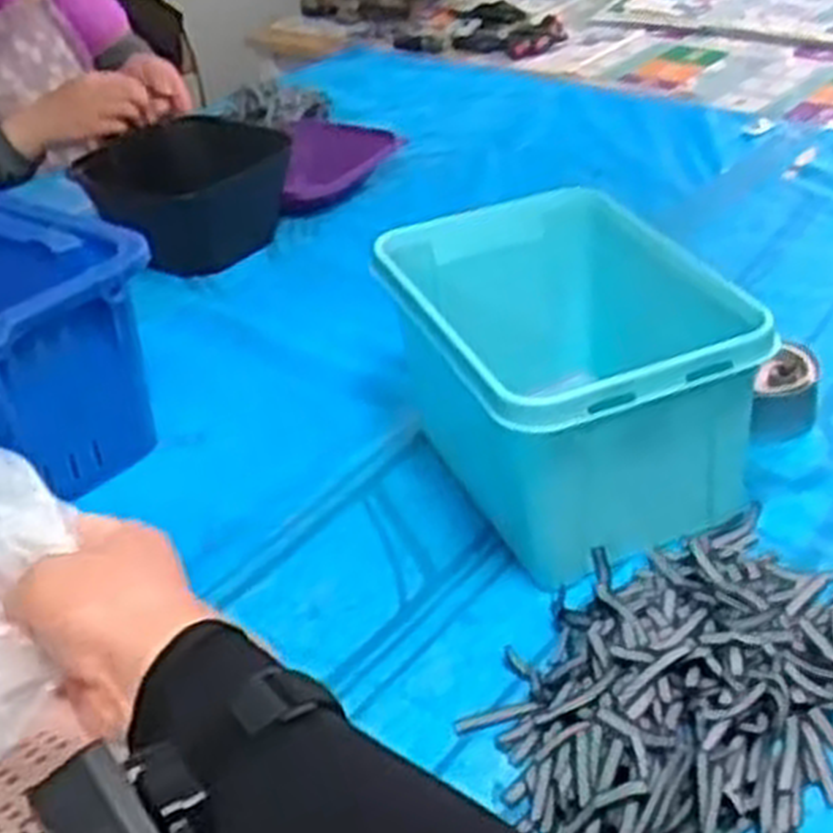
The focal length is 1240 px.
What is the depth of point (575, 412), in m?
0.79
